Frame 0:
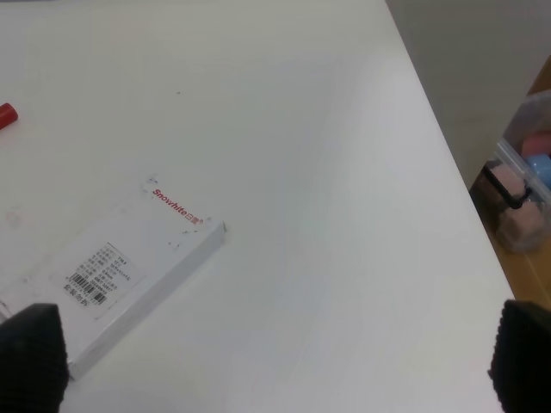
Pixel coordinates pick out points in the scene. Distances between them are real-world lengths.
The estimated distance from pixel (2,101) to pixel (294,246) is 31.3 centimetres.
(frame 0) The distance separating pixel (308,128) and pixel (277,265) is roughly 15.7 centimetres.
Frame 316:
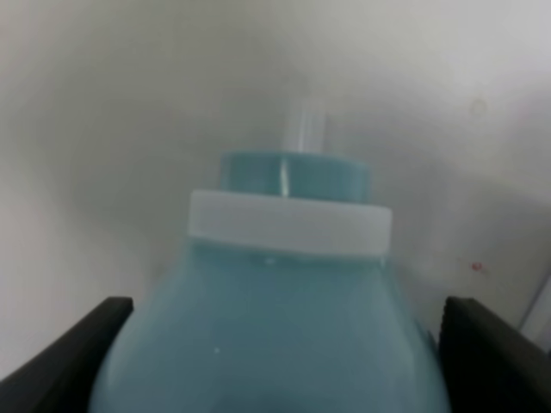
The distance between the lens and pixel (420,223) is 13.4 centimetres.
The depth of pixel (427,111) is 13.0 centimetres.
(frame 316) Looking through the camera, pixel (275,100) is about 13.6 centimetres away.
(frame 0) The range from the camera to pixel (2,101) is 49.7 centimetres.
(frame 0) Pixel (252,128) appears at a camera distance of 49.1 centimetres.
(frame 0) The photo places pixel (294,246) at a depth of 41.1 centimetres.
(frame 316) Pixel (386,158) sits 13.3 centimetres from the camera.
